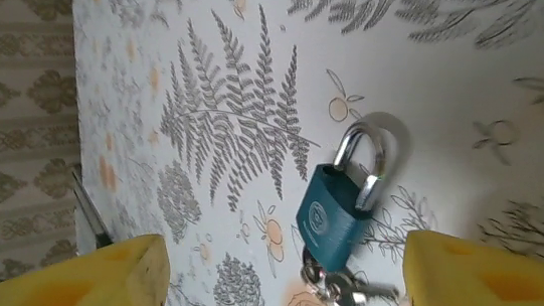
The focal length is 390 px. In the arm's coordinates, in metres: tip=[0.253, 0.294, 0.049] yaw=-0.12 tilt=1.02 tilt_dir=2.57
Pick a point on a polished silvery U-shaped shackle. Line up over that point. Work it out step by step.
Polished silvery U-shaped shackle: pixel (364, 157)
Going straight down, the gripper lands at: (389, 217)
Gap right in the image ≈ -0.009 m
Gap up in the image ≈ 0.017 m
Image right, in the arm's axes = (cos(yaw), sin(yaw)) = (cos(-0.12), sin(-0.12)) = (0.993, -0.120)
Image up, in the arm's axes = (-sin(yaw), cos(yaw)) = (0.120, 0.993)
Move = gap right * image right + gap up * image up = -0.009 * (0.993, -0.120) + 0.017 * (0.120, 0.993) = (-0.007, 0.018) m
Target = tip + move = (0.253, 0.294) + (-0.007, 0.018) = (0.246, 0.312) m
Length of the move = sqrt((-0.007)^2 + 0.018^2) = 0.019 m
Lined up already (within 0.02 m)? 0.019 < 0.02, so yes
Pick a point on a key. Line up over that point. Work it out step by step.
Key: pixel (337, 288)
Going straight down, the gripper lands at: (389, 217)
Gap right in the image ≈ -0.021 m
Gap up in the image ≈ -0.030 m
Image right, in the arm's axes = (cos(yaw), sin(yaw)) = (cos(-0.12), sin(-0.12)) = (0.993, -0.120)
Image up, in the arm's axes = (-sin(yaw), cos(yaw)) = (0.120, 0.993)
Move = gap right * image right + gap up * image up = -0.021 * (0.993, -0.120) + (-0.030) * (0.120, 0.993) = (-0.024, -0.027) m
Target = tip + move = (0.253, 0.294) + (-0.024, -0.027) = (0.229, 0.267) m
Length of the move = sqrt((-0.024)^2 + (-0.027)^2) = 0.036 m
Lined up already (within 0.02 m)? 0.036 >= 0.02, so no
